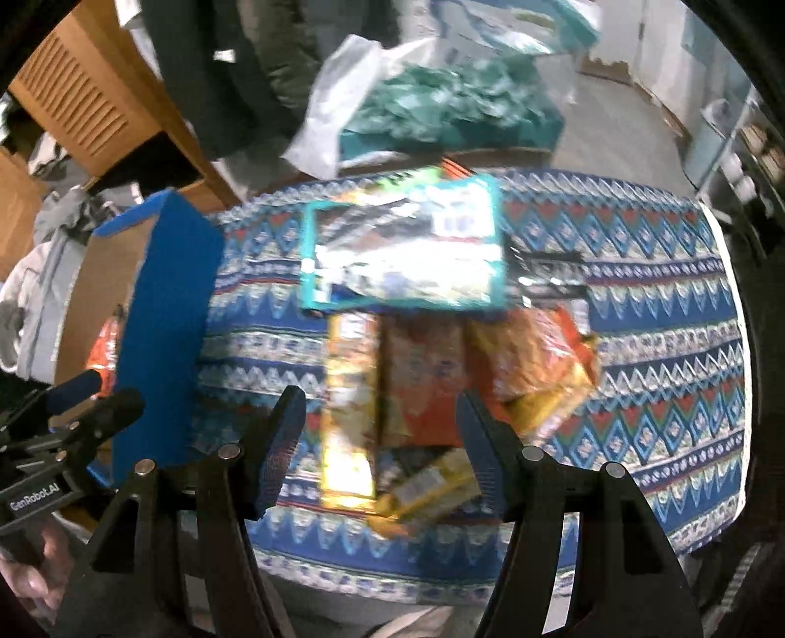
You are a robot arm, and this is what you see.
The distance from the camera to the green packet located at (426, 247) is 196 mm.
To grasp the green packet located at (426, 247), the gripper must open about 82 mm.
